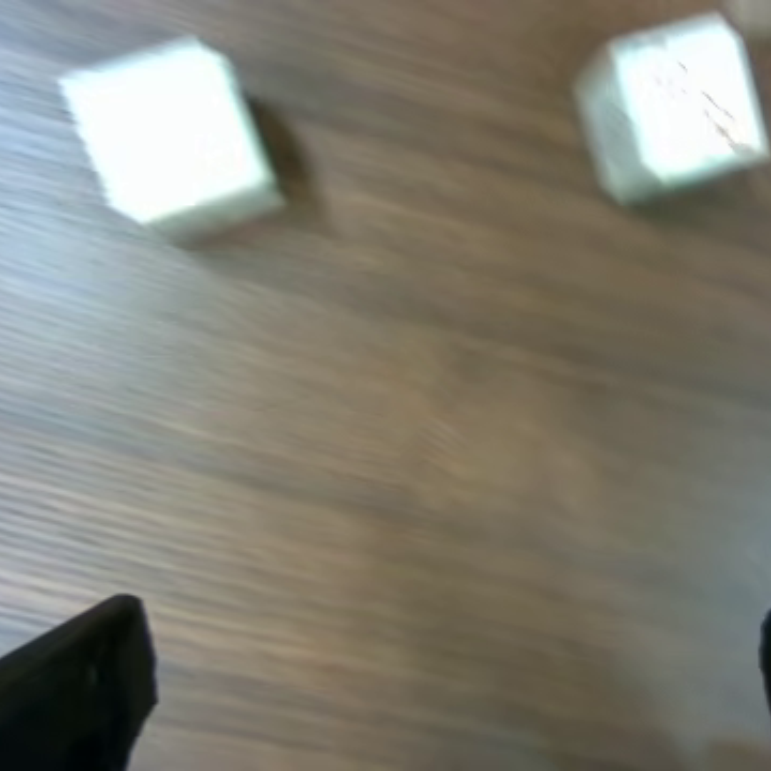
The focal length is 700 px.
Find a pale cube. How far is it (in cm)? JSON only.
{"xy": [157, 106], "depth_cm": 14.4}
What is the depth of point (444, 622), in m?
0.19
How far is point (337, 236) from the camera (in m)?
0.18
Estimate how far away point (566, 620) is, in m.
0.20
